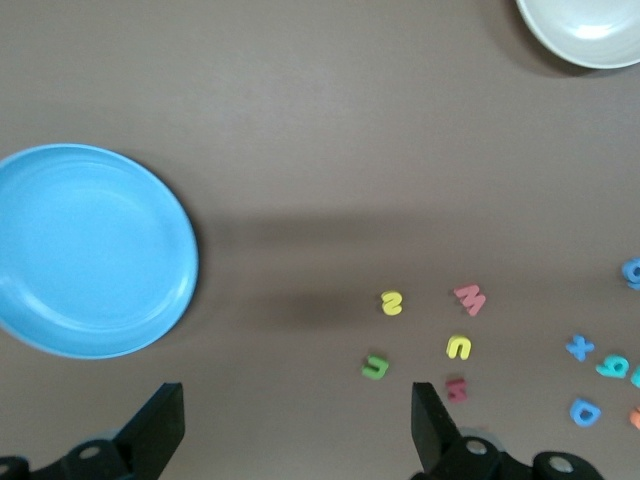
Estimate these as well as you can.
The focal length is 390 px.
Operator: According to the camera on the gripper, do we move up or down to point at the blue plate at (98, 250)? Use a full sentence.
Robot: As shown by the wrist cam, the gripper reaches the blue plate in aim by moving up.
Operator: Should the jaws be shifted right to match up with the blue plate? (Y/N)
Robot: N
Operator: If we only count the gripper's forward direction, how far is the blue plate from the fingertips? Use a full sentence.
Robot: The gripper's remaining advance to be level with the blue plate is 7.8 inches.
